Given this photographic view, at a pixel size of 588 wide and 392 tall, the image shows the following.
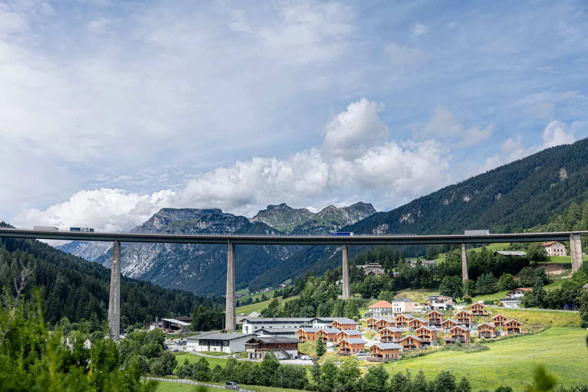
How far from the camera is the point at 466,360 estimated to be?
73.5 m

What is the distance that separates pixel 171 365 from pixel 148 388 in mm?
66670

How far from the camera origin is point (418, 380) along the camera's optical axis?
199 ft

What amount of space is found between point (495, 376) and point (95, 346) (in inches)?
2181

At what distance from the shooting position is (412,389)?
60.1m

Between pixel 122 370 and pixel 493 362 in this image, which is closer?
pixel 122 370

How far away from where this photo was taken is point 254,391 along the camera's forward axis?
212 ft

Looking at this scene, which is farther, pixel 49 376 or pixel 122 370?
pixel 122 370

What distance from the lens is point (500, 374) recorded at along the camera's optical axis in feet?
209

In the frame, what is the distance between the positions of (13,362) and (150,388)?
6.61 m

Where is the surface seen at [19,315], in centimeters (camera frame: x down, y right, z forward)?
(630, -1445, 2631)

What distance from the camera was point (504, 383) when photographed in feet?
197

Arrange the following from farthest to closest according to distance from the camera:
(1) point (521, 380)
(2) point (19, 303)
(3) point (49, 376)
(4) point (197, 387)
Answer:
(1) point (521, 380), (2) point (19, 303), (3) point (49, 376), (4) point (197, 387)

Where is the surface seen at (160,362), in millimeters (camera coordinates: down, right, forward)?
(25979, -20938, 78312)

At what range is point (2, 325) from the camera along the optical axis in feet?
69.8

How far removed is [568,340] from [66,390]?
8034cm

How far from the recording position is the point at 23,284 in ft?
47.0

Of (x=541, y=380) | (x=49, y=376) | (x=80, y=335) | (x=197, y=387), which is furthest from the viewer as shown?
(x=80, y=335)

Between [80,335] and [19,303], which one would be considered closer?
[80,335]

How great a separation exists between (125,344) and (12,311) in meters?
66.2

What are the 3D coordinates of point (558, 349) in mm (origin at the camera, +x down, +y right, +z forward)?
(22176, 38337, 72438)

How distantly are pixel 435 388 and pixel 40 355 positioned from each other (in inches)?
1842

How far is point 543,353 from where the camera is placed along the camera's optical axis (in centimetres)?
7075
